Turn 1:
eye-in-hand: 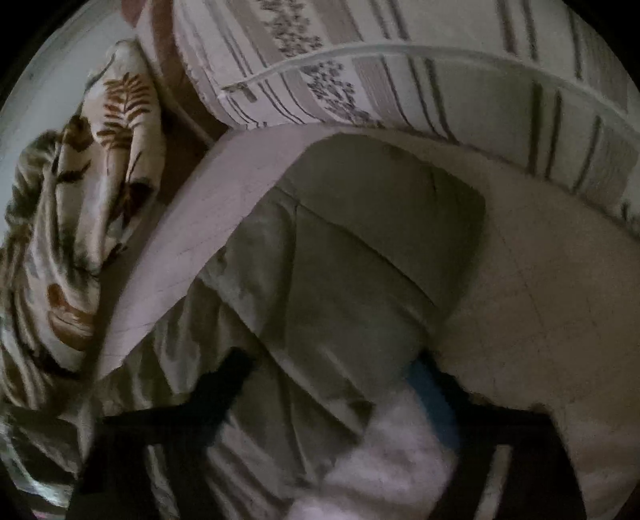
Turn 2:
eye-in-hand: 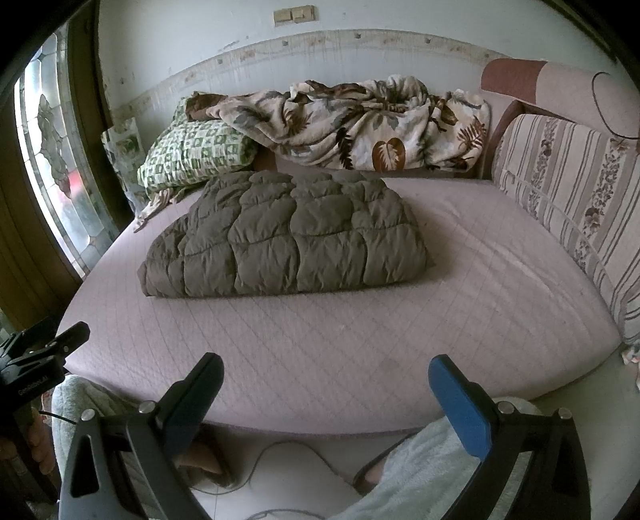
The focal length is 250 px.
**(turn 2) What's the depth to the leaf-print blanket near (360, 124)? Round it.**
70 centimeters

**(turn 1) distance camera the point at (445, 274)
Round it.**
10 centimeters

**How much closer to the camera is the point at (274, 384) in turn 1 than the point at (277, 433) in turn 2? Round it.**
13 centimeters

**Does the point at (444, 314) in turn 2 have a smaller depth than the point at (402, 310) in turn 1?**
no

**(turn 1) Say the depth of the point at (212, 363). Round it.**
12 centimeters

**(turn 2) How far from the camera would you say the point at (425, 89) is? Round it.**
68 centimeters

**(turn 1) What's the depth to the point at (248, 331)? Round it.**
12 centimeters

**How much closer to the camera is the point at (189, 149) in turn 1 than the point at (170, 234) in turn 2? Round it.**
9 centimeters

